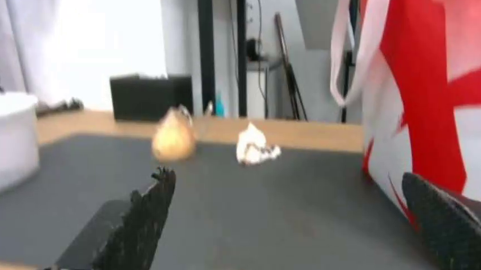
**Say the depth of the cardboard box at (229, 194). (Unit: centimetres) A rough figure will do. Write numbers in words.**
Not visible.

**From the camera, how far is the white bowl at (14, 137)? (Unit: centimetres) A rough figure will do. Write numbers in words.**
Forty-two centimetres.

**How wide is the crumpled white tissue at (254, 146), for grasping purposes? (Unit: centimetres) A rough figure will do. Write numbers in words.**
Seven centimetres.

**Find a dark grey mat and give the pixel.**
(267, 224)

